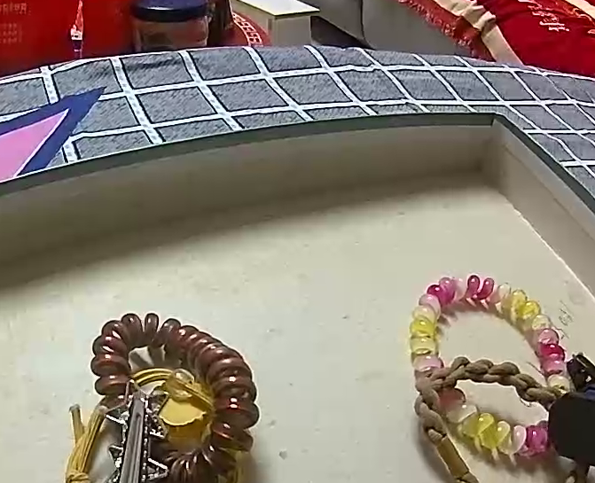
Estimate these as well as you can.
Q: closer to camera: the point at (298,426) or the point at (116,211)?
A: The point at (298,426) is the nearer one.
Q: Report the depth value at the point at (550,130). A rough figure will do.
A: Close to 357 mm.
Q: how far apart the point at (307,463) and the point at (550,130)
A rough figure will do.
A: Just about 314 mm.
